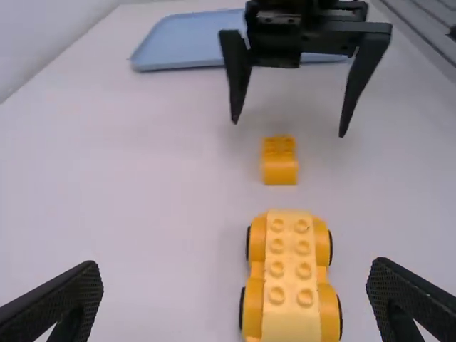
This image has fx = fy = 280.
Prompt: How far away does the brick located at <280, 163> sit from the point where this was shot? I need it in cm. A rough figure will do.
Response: Close to 26 centimetres.

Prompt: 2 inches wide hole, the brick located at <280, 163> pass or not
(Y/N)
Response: Y

